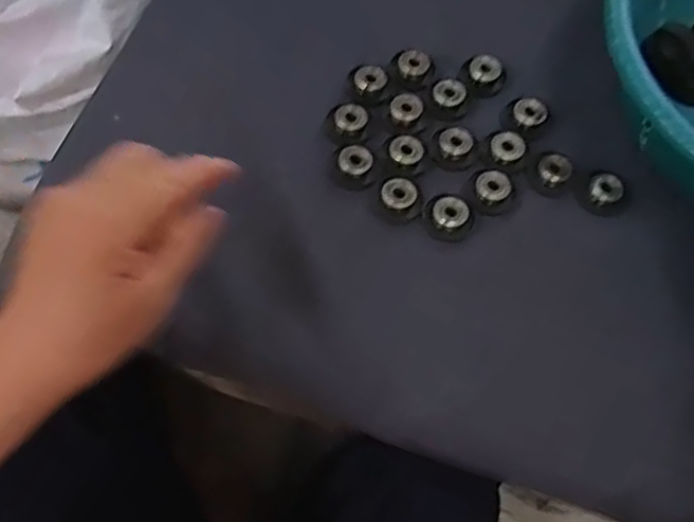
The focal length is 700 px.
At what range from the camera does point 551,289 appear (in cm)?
42.2

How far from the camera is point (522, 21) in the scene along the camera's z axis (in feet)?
2.413

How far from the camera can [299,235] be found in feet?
1.418

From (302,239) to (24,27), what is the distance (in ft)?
1.251

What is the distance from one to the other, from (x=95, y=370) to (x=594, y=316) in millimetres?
274

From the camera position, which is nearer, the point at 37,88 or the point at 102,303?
the point at 102,303

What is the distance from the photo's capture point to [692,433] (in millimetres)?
381

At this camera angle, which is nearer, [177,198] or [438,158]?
[177,198]

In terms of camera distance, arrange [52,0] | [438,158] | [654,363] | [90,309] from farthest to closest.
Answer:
[52,0] > [438,158] > [654,363] > [90,309]

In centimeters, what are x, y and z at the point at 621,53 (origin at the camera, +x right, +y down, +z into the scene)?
(15.7, -11.9, 41.1)

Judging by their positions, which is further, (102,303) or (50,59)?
(50,59)

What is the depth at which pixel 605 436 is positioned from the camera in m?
0.389

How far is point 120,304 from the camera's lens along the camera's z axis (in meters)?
0.306

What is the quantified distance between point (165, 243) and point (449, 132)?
224 millimetres

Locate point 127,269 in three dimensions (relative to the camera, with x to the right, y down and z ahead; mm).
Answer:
(-96, 4, 305)

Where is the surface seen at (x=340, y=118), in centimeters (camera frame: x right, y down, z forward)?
(-0.5, -9.5, 47.0)

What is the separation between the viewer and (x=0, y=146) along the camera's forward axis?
0.651 m

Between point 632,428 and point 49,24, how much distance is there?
573mm

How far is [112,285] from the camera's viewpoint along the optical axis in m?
0.303

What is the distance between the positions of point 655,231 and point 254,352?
250mm

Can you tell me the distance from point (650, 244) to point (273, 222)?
22.4 cm

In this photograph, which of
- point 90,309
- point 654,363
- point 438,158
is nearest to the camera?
point 90,309

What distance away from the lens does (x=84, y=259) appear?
29.8cm
